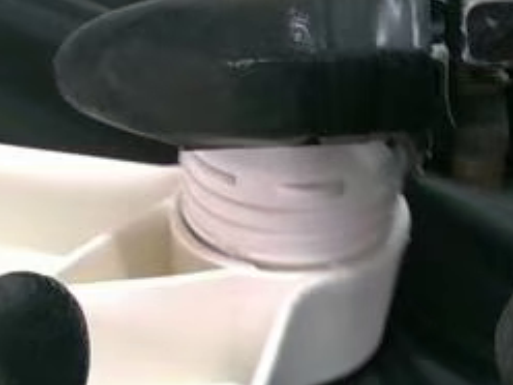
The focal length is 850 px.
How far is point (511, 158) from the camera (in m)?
0.143
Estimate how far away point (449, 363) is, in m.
0.214
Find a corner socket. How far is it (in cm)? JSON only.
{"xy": [294, 210], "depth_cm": 17.6}
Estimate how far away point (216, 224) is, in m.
0.183
